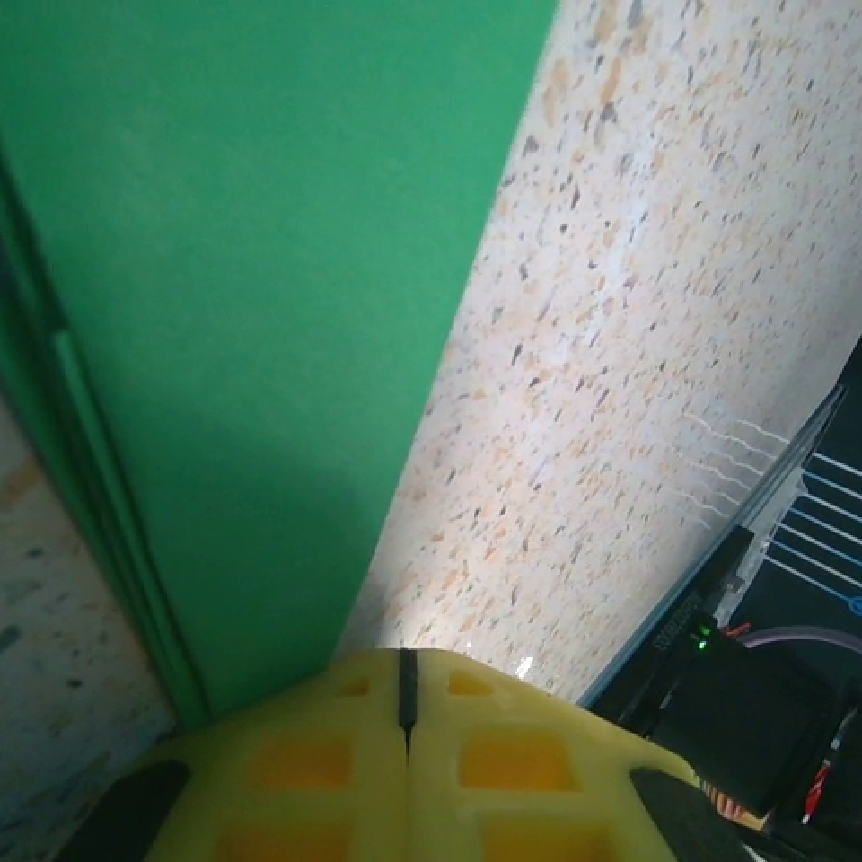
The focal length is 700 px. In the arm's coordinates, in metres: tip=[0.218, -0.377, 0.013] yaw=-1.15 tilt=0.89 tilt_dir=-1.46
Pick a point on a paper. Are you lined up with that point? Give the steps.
Paper: at (254, 324)
Going straight down, the gripper lands at: (377, 664)
Error right in the picture ≈ -0.012 m
Error up in the picture ≈ 0.060 m
Picture right, in the arm's axes = (cos(yaw), sin(yaw)) = (cos(-1.15), sin(-1.15)) = (0.408, -0.913)
Picture up, in the arm's axes = (-sin(yaw), cos(yaw)) = (0.913, 0.408)
Move = error right * picture right + error up * picture up = -0.012 * (0.408, -0.913) + 0.060 * (0.913, 0.408) = (0.050, 0.035) m
Goal = tip + move = (0.218, -0.377) + (0.050, 0.035) = (0.268, -0.342) m
Length of the move = sqrt(0.050^2 + 0.035^2) = 0.061 m
Lined up (within 0.02 m)? 0.061 >= 0.02, so no
